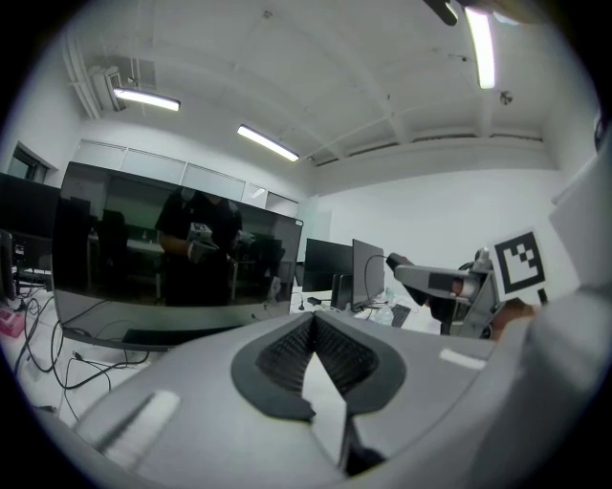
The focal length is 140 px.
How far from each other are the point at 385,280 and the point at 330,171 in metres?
2.783

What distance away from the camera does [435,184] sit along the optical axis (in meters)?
1.682

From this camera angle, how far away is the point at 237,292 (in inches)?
12.51

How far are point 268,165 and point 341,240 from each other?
2.247 m

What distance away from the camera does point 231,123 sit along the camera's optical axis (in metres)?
2.167

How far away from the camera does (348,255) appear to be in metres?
1.182

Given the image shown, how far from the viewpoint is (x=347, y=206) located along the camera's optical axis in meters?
2.795

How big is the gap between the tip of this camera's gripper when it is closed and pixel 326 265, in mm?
925

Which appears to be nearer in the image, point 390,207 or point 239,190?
point 390,207

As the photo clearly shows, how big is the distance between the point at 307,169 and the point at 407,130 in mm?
2494

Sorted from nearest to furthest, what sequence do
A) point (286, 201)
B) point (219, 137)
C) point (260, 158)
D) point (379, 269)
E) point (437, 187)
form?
point (379, 269), point (437, 187), point (219, 137), point (260, 158), point (286, 201)

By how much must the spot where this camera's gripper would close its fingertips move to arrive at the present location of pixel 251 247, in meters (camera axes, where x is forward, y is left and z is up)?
(0.224, 0.147, 0.042)

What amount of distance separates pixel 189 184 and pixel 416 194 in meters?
3.691

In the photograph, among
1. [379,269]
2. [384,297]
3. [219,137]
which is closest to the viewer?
[379,269]

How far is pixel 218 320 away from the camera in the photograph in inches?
11.23

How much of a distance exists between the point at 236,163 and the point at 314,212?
1.818 metres

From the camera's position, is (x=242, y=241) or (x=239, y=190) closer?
(x=242, y=241)

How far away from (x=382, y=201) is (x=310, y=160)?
2394 mm

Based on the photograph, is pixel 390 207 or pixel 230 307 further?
pixel 390 207

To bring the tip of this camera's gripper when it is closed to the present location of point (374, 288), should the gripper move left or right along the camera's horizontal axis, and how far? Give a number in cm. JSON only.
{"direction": "right", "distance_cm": 44.9}

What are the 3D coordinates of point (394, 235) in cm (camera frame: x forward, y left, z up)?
(209.3, -137.2, 12.1)

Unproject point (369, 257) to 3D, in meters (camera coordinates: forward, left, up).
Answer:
(0.870, -0.389, -0.092)

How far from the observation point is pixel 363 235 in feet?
8.109

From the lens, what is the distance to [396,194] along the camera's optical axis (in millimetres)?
2130

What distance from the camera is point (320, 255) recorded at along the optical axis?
994 millimetres

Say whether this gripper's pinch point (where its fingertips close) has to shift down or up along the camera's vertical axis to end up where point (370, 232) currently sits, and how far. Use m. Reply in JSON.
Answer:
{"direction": "up", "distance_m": 0.236}

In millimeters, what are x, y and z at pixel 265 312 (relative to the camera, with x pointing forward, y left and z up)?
(369, 120, -195)
